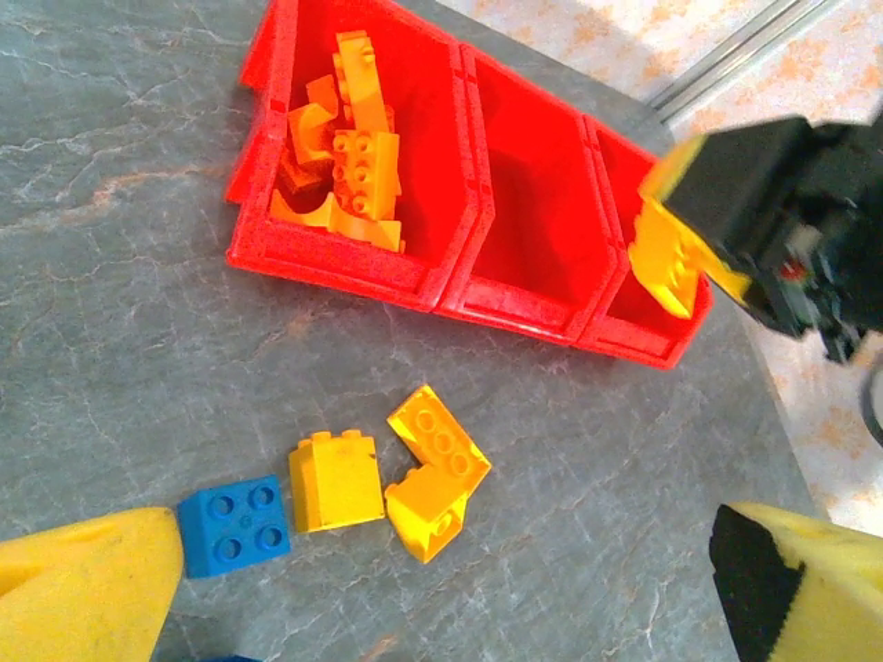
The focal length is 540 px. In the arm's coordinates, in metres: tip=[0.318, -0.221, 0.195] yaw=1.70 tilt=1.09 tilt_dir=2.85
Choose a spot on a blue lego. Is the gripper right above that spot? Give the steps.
Blue lego: at (235, 524)
Spot straight below the gripper: (205, 580)
Offset right in the image ≈ 0.008 m
Offset up in the image ≈ 0.020 m
Image right, in the arm's axes = (cos(yaw), sin(yaw)) = (cos(1.70), sin(1.70)) = (-0.129, 0.992)
Image up, in the arm's axes = (-sin(yaw), cos(yaw)) = (-0.992, -0.129)
Move = offset right * image right + offset up * image up = 0.008 * (-0.129, 0.992) + 0.020 * (-0.992, -0.129) = (-0.021, 0.005) m
Target = tip + move = (0.318, -0.221) + (-0.021, 0.005) = (0.297, -0.216) m
Distance to move = sqrt((-0.021)^2 + 0.005^2) = 0.022 m
Lined up (within 0.02 m)? 0.022 >= 0.02, so no
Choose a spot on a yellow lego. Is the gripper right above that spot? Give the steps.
Yellow lego: at (335, 475)
Spot straight below the gripper: (205, 580)
Offset right in the image ≈ 0.050 m
Offset up in the image ≈ 0.046 m
Image right, in the arm's axes = (cos(yaw), sin(yaw)) = (cos(1.70), sin(1.70)) = (-0.129, 0.992)
Image up, in the arm's axes = (-sin(yaw), cos(yaw)) = (-0.992, -0.129)
Move = offset right * image right + offset up * image up = 0.050 * (-0.129, 0.992) + 0.046 * (-0.992, -0.129) = (-0.052, 0.044) m
Target = tip + move = (0.318, -0.221) + (-0.052, 0.044) = (0.266, -0.177) m
Distance to move = sqrt((-0.052)^2 + 0.044^2) = 0.068 m
Lined up (within 0.02 m)? 0.068 >= 0.02, so no
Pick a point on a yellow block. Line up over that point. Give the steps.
Yellow block: at (424, 424)
Spot straight below the gripper: (205, 580)
Offset right in the image ≈ 0.112 m
Offset up in the image ≈ 0.087 m
Image right, in the arm's axes = (cos(yaw), sin(yaw)) = (cos(1.70), sin(1.70)) = (-0.129, 0.992)
Image up, in the arm's axes = (-sin(yaw), cos(yaw)) = (-0.992, -0.129)
Move = offset right * image right + offset up * image up = 0.112 * (-0.129, 0.992) + 0.087 * (-0.992, -0.129) = (-0.101, 0.100) m
Target = tip + move = (0.318, -0.221) + (-0.101, 0.100) = (0.217, -0.121) m
Distance to move = sqrt((-0.101)^2 + 0.100^2) = 0.142 m
Lined up before the move (within 0.02 m)? 0.142 >= 0.02, so no
